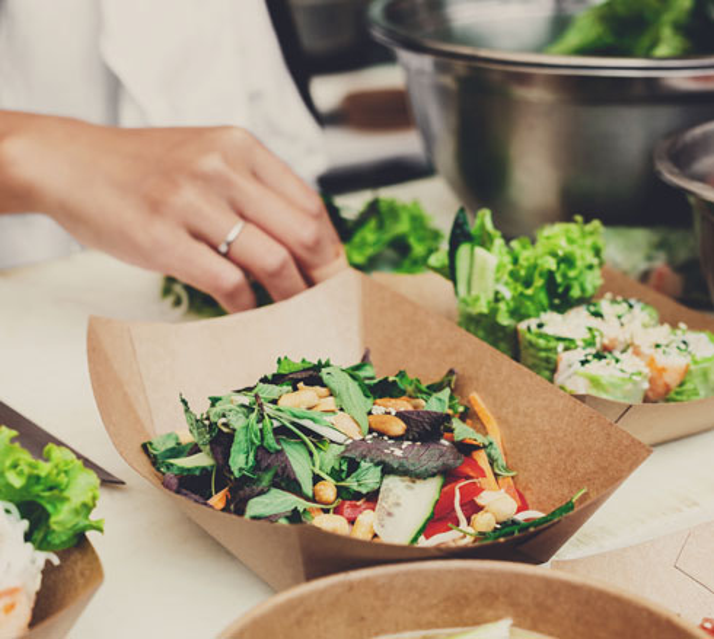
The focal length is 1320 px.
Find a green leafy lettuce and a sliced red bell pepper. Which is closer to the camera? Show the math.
Green leafy lettuce: at (520, 274), depth ≈ 60.6 cm
Sliced red bell pepper: at (450, 520), depth ≈ 48.4 cm
Comparison: 48.4 < 60.6
Closer: sliced red bell pepper
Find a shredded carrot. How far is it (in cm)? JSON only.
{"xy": [497, 438], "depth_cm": 52.7}
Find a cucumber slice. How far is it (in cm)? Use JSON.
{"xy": [405, 507], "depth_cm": 47.4}
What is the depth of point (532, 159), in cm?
66.5
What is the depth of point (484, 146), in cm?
68.5
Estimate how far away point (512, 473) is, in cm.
51.5
